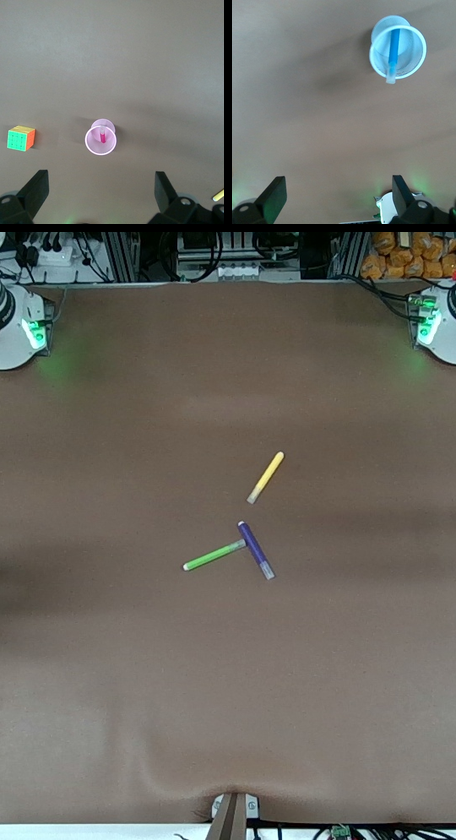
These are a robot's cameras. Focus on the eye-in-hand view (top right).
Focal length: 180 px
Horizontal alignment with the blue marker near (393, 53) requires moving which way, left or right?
Right
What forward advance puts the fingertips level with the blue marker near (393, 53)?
17.5 cm
